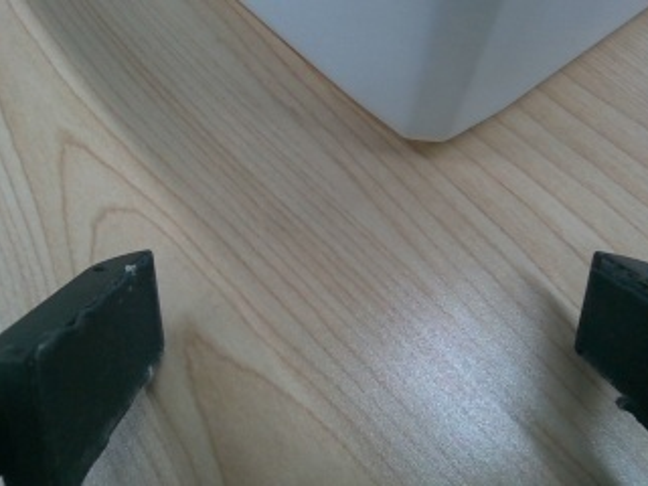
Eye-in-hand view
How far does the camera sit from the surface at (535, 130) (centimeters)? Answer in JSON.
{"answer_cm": 12.3}
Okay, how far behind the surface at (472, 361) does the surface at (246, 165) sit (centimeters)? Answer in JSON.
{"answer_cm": 2.5}
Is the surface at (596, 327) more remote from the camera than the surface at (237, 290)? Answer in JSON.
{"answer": false}
